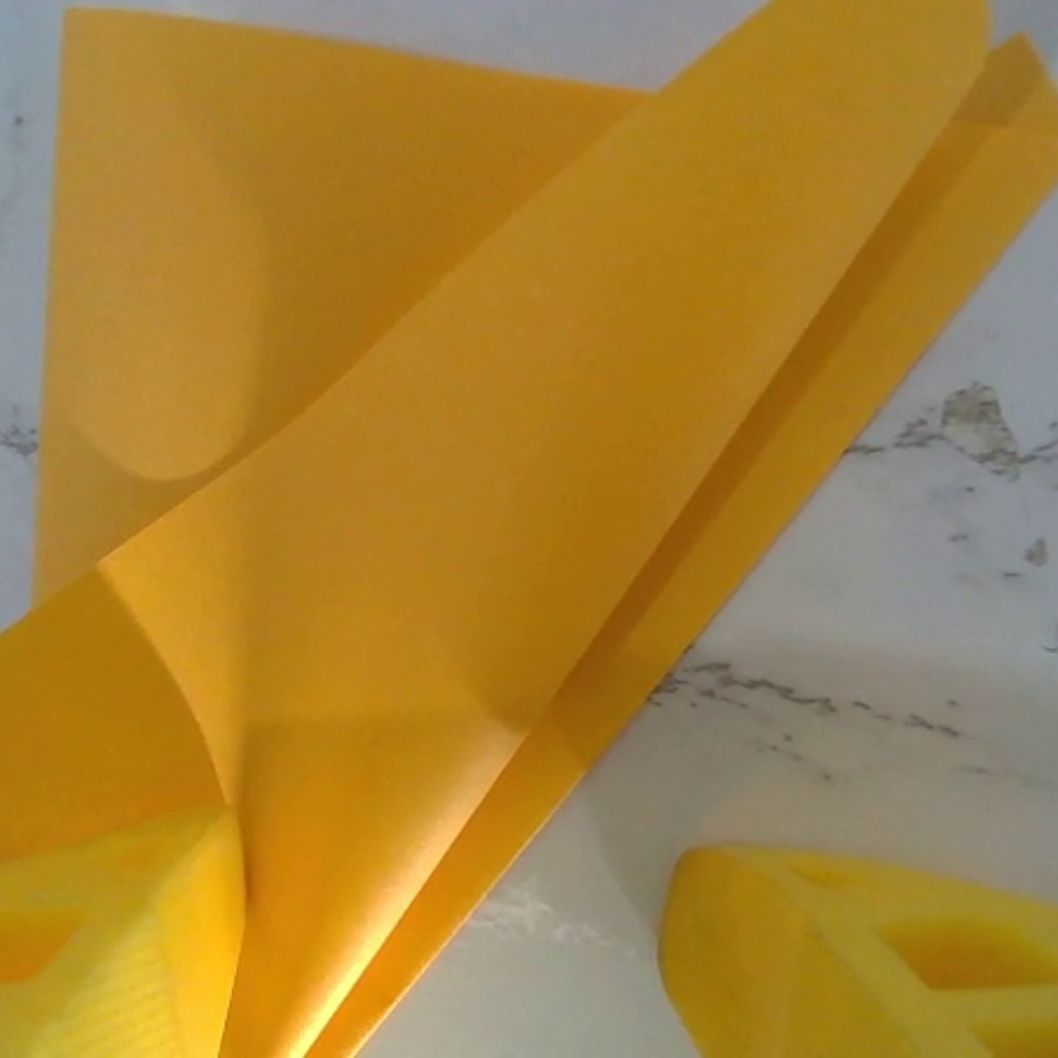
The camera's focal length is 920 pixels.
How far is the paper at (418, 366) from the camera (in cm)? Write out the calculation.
Physical size ≈ 8.0 cm
Opposite edges: (64, 87), (718, 604)
Apparent size = √((718 - 64)² + (604 - 87)²) = 834 px
Depth = focal length · physical size / apparent size = 920 · 8.0 / 834 = 8.8 cm
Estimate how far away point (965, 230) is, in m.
0.07
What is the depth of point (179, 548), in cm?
9.2
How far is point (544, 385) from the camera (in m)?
0.08
